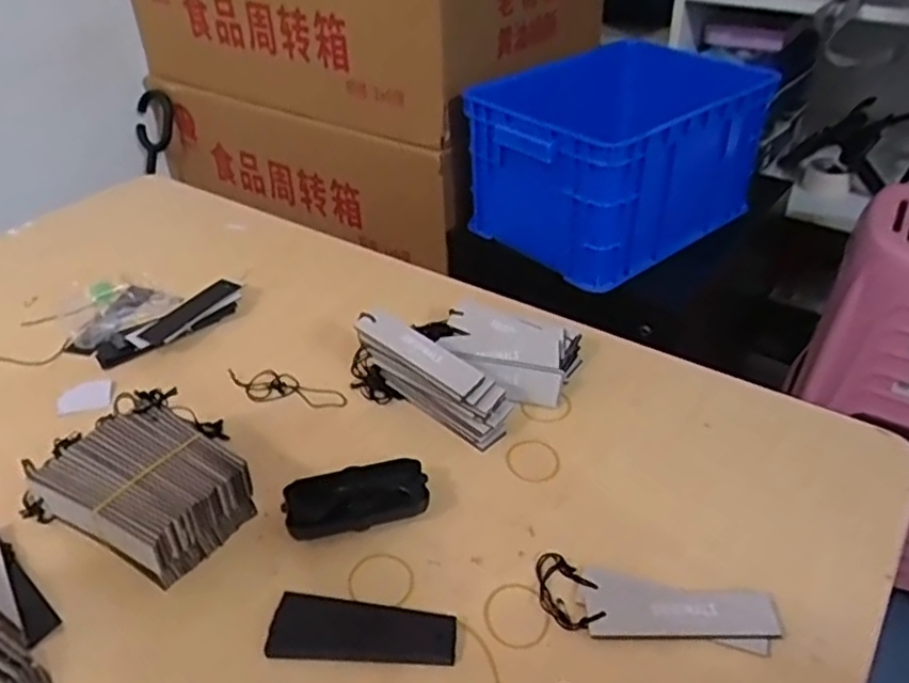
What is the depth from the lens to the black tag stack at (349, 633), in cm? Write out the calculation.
Opposite edges: (270, 624), (456, 634)
Real span parallel to the image plane ≈ 12.7 cm
Apparent span = √((456 − 270)² + (634 − 624)²) = 186 px
Focal length ≈ 720 px
Distance = focal length × real span / apparent span = 720 × 12.7 / 186 = 49.2 cm
